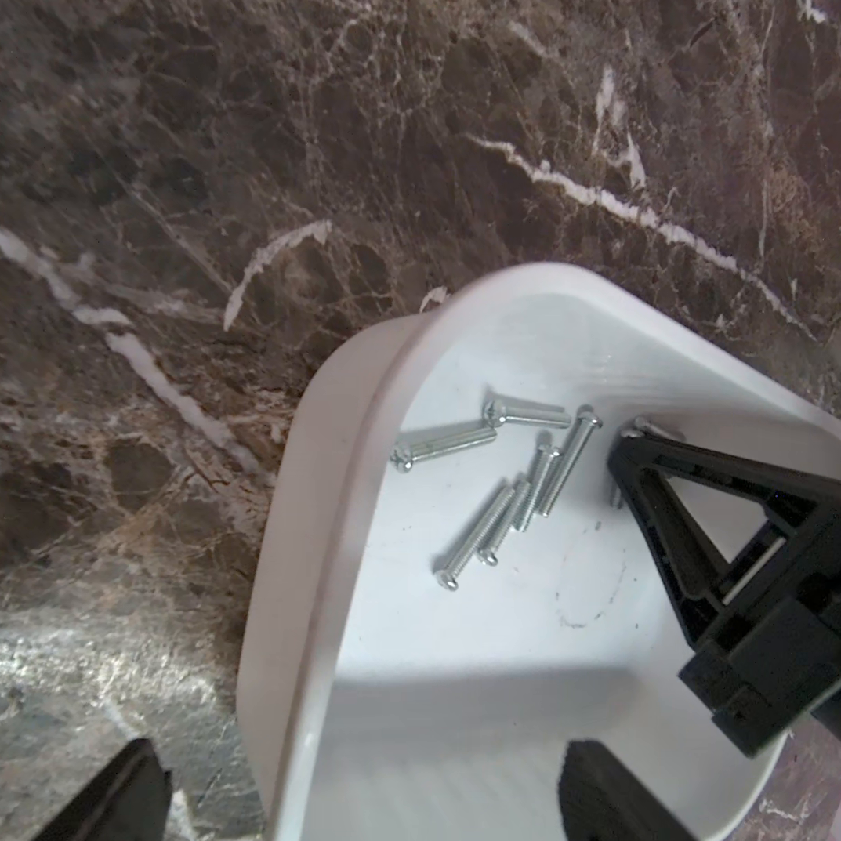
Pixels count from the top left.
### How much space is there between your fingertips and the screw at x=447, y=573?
101 mm

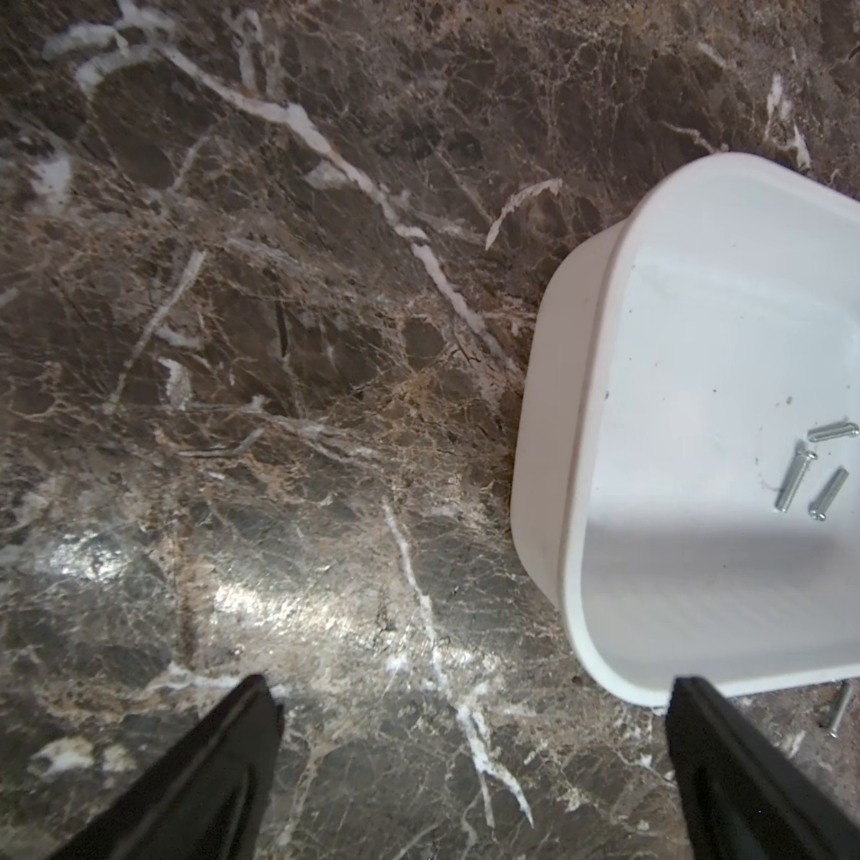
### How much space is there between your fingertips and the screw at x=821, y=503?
258 mm

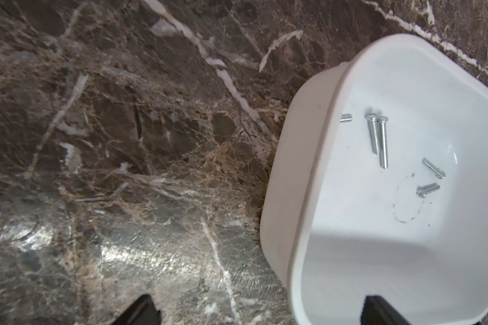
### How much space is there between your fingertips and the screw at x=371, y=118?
167 mm

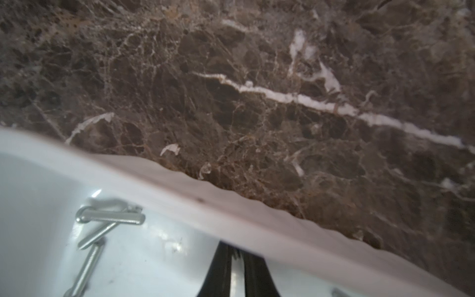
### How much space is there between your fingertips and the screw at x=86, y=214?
88 mm

